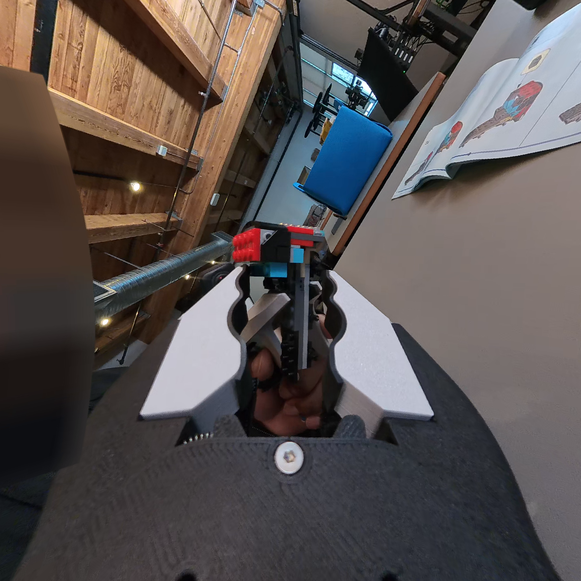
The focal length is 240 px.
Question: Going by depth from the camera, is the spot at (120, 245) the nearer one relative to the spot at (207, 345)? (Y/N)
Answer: N

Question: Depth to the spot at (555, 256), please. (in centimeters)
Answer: 13.2 cm

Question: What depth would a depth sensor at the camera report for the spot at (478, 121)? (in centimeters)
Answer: 25.0 cm

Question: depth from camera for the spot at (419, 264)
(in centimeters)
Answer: 26.1 cm

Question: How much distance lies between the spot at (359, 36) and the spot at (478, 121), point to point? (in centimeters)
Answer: 510.8 cm

